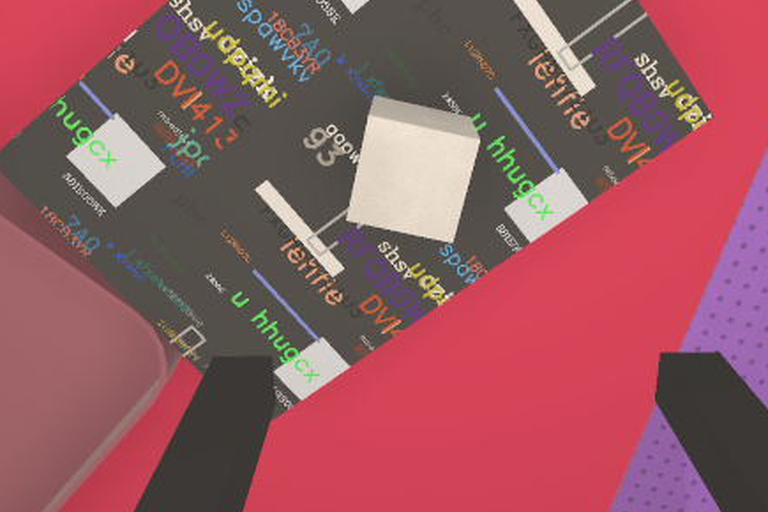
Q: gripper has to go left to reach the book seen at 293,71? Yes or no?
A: Yes.
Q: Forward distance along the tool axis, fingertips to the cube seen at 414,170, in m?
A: Around 0.112 metres to go.
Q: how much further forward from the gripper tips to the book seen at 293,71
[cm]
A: That'd be 15.2 centimetres.
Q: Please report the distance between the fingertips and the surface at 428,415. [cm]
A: 24.0 centimetres in a straight line.
